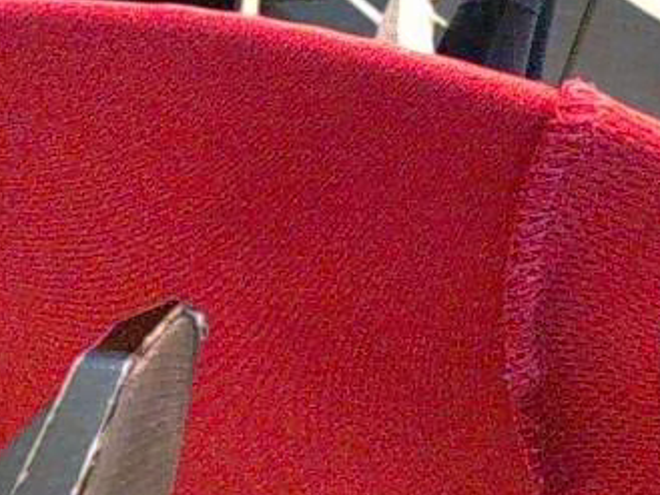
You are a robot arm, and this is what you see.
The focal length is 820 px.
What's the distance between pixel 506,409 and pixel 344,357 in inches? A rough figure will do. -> 1 inch
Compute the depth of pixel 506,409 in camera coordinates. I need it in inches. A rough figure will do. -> 4 inches
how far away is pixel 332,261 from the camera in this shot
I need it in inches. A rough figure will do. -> 4 inches
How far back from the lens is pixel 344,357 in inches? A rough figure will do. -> 5 inches
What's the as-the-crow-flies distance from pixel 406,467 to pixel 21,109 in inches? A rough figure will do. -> 3 inches
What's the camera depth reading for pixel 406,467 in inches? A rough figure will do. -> 5 inches
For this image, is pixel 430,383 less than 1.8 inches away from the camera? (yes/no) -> no
